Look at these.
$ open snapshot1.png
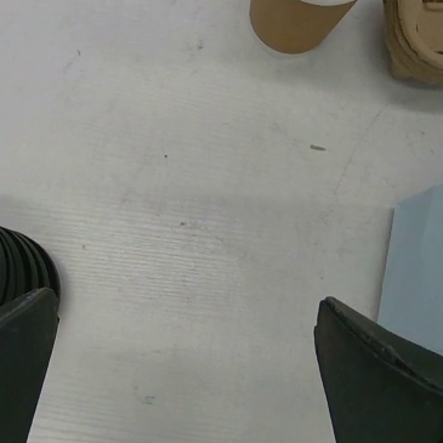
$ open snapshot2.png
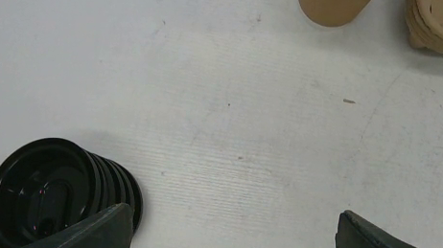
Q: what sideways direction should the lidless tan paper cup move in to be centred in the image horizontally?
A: Left
